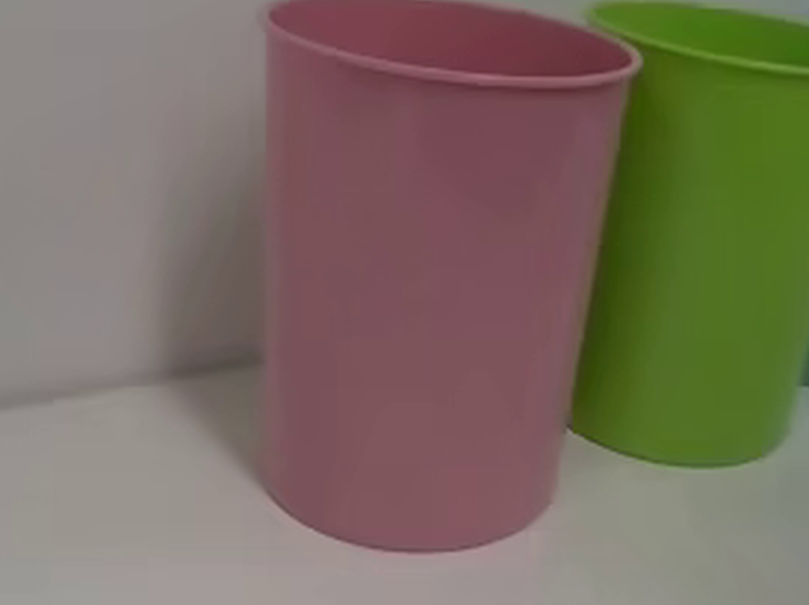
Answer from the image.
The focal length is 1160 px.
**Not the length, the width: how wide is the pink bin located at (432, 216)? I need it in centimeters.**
approx. 13.4 cm

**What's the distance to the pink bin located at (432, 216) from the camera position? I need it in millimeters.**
approx. 437 mm

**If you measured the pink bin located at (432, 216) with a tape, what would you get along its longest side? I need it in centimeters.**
approx. 25.7 cm

